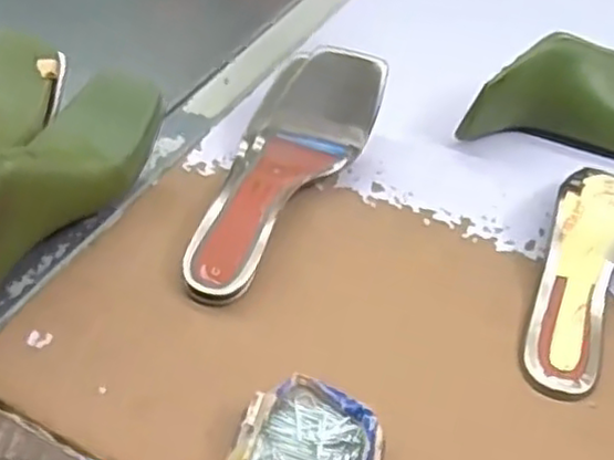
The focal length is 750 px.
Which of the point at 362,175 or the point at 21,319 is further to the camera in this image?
the point at 362,175

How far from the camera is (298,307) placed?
0.50m

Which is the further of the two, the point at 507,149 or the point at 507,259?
the point at 507,149

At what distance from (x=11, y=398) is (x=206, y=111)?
1.017ft

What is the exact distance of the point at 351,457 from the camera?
418 mm

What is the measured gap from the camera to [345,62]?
0.58 meters

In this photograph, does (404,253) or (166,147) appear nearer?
(404,253)

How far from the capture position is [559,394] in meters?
0.47

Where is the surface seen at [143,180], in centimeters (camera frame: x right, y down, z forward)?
(-12.9, -3.9, 58.3)

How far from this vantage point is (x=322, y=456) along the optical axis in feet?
1.38

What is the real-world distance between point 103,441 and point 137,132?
0.739 feet

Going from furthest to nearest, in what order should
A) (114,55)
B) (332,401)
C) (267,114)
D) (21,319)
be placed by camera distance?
(114,55) > (267,114) > (21,319) > (332,401)

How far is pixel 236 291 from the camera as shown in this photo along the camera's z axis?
50.2 cm

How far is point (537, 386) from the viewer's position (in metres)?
0.47

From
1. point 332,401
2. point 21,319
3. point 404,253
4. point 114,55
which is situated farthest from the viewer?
point 114,55

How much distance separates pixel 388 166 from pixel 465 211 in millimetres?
75

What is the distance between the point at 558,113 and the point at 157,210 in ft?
1.11

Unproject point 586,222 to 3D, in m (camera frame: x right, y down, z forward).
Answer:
(0.196, -0.005, 0.533)

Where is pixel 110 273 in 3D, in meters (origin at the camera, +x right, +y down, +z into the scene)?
(-0.138, 0.031, 0.518)

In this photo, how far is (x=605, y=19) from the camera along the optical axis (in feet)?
2.68

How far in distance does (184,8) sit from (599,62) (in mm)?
1061

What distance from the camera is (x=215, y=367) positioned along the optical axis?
1.519 ft

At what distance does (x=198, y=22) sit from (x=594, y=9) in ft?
2.87
